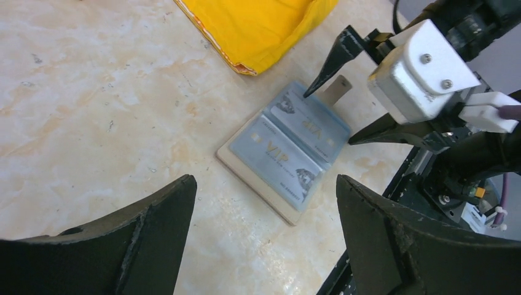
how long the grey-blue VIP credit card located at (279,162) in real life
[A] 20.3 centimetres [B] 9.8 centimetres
B
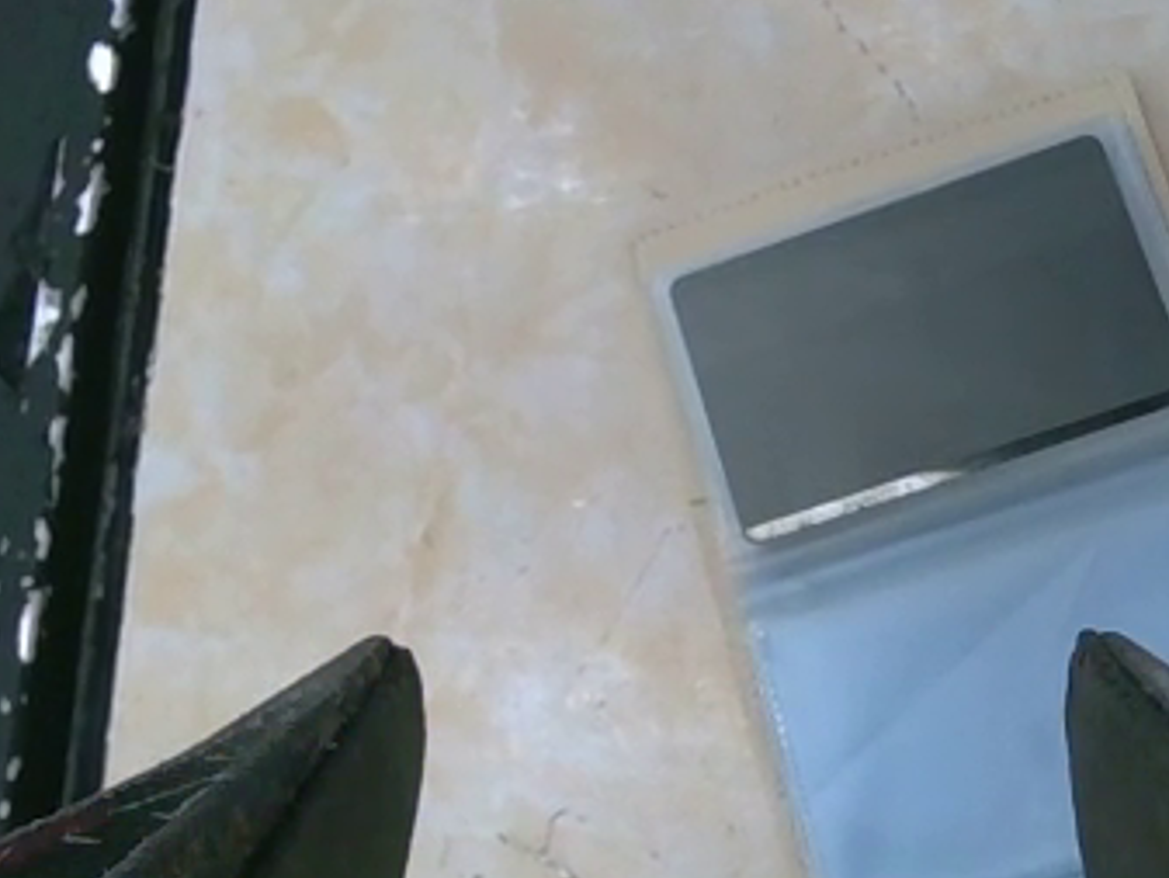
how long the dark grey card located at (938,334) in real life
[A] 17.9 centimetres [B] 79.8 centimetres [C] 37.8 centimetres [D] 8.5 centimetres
D
